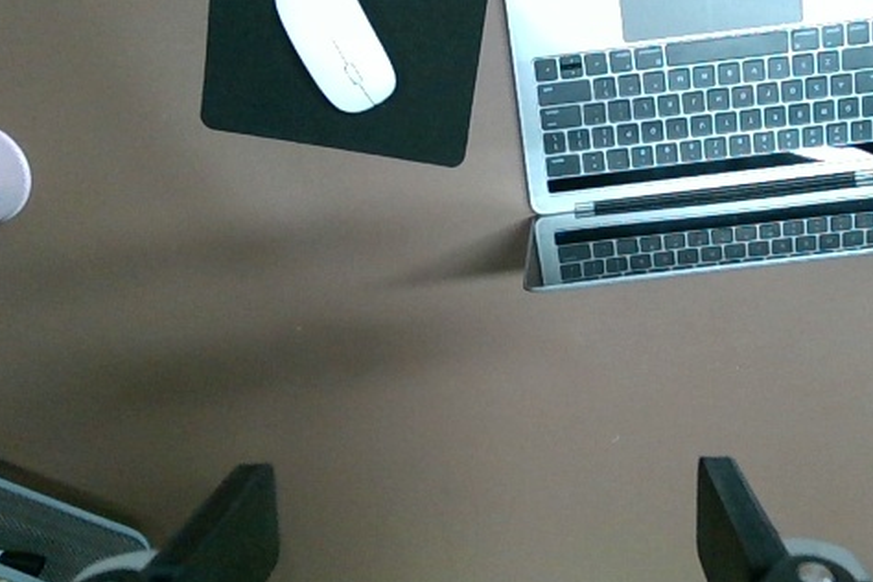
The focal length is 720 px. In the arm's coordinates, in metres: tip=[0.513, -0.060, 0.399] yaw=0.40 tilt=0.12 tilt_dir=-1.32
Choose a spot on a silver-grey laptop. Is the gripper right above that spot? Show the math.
Silver-grey laptop: pixel (715, 54)
Where the gripper would land: (532, 181)
Offset right in the picture ~ 0.140 m
Offset up in the picture ~ 0.094 m
Picture right, in the arm's axes = (cos(yaw), sin(yaw)) = (cos(0.40), sin(0.40)) = (0.921, 0.389)
Picture up, in the arm's axes = (-sin(yaw), cos(yaw)) = (-0.389, 0.921)
Move = offset right * picture right + offset up * picture up = 0.140 * (0.921, 0.389) + 0.094 * (-0.389, 0.921) = (0.092, 0.141) m
New position = tip + move = (0.513, -0.060) + (0.092, 0.141) = (0.605, 0.081) m
Distance to move = sqrt(0.092**2 + 0.141**2) = 0.168 m
Lined up (within 0.02 m)? 0.168 >= 0.02, so no
